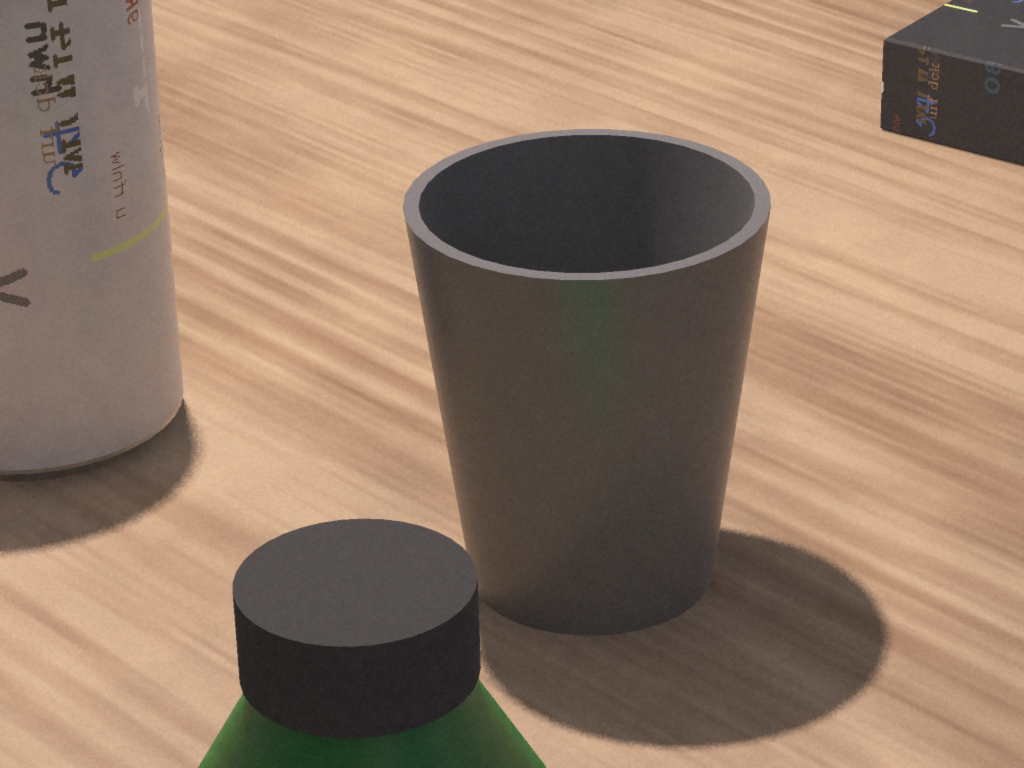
(1) Between the point at (377, 683) and the cup at (589, 363), which is at greater depth? Answer in a sentence.
Solution: The cup at (589, 363) is further.
(2) Is the point at (482, 528) at less than 300 mm from the camera? Reply YES or NO.
Solution: NO
(3) Which is closer: the point at (211, 720), the point at (291, 170)? Answer in a sentence.
Solution: The point at (211, 720) is in front.
(4) distance from camera to the point at (490, 671)? Tell me briefly.
Solution: Approximately 584 mm.
